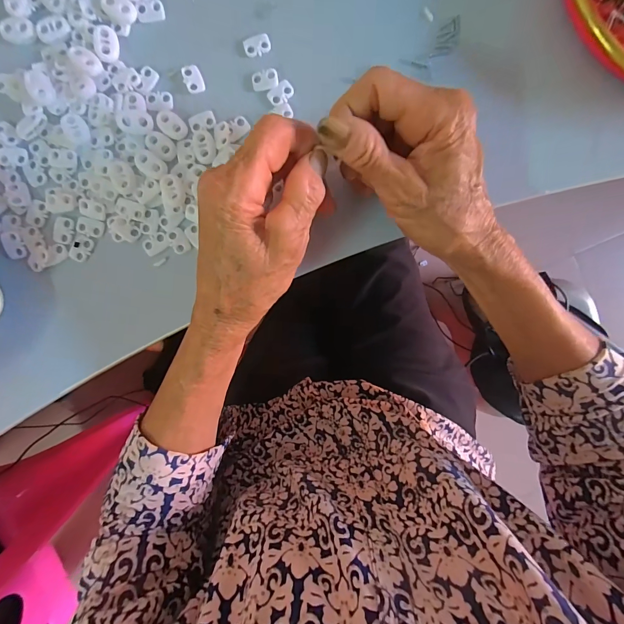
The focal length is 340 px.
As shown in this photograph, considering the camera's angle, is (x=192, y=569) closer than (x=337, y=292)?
Yes

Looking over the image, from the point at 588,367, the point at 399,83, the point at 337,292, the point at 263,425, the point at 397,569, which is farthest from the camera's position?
the point at 337,292

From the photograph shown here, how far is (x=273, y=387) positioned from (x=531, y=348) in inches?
10.83

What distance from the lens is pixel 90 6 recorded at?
0.736ft

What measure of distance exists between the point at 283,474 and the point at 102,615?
142 mm

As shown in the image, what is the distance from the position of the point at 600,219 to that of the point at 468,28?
5.595 feet

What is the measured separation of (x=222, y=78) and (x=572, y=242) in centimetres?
185.4

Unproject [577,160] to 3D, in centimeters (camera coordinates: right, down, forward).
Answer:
(19.0, -10.8, 24.2)

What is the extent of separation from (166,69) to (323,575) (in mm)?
339

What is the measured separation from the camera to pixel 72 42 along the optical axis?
0.227m

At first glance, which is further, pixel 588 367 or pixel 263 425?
pixel 263 425

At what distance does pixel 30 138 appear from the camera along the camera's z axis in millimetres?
230

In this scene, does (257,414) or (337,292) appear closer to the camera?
(257,414)

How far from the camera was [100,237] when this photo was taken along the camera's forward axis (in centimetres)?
23.9

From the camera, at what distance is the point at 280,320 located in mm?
437

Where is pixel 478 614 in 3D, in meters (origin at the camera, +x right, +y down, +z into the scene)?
(0.084, 0.152, 0.169)

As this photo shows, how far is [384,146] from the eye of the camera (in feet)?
0.583

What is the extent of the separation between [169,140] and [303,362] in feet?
0.906

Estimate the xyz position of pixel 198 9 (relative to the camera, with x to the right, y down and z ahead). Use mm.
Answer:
(-78, -207, 231)

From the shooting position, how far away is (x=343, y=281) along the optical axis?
41.8 centimetres

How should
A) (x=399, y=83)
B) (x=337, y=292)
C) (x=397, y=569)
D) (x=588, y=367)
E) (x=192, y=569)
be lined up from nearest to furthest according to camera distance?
(x=399, y=83), (x=397, y=569), (x=588, y=367), (x=192, y=569), (x=337, y=292)

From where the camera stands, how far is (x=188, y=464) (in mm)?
242

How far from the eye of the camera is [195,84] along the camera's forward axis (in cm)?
23.3
